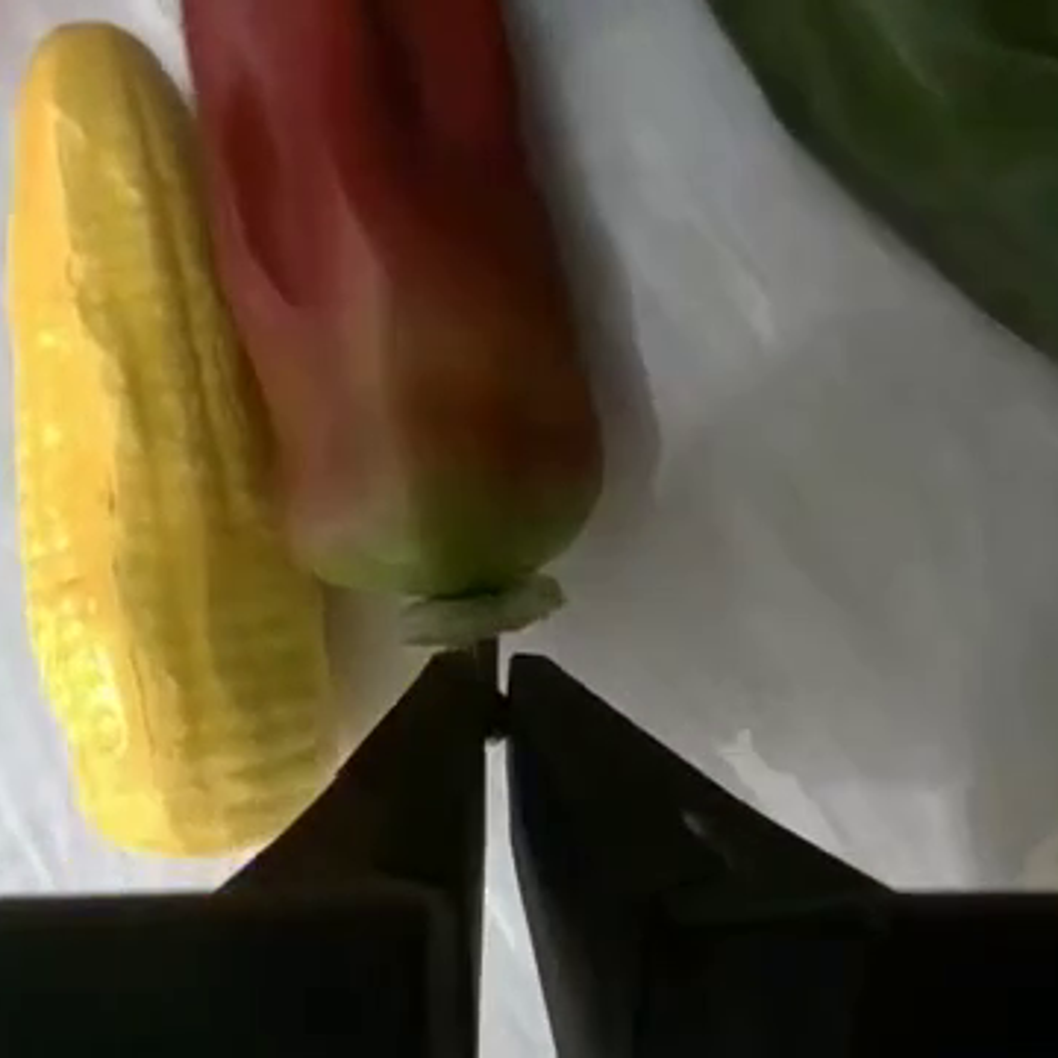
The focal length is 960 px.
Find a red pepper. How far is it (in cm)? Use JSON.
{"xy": [386, 254], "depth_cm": 10.7}
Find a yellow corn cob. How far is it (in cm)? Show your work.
Position in the image: (171, 601)
Edge pixels: (29, 79), (237, 845)
Size in pixels = √((237 − 29)² + (845 − 79)²) = 794 px
Real size ≈ 11.1 cm
Distance from the camera = focal length × real size ÷ size in pixels = 960 × 11.1 ÷ 794 = 13.4 cm
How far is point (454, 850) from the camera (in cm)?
6.4
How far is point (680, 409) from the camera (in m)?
0.128
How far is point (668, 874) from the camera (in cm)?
6.0
